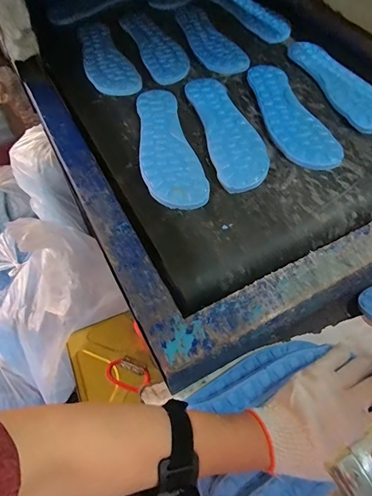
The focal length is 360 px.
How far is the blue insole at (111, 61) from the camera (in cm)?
64.2
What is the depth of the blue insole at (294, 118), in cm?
54.8
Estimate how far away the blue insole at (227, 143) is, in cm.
53.1
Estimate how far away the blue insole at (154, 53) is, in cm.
66.8
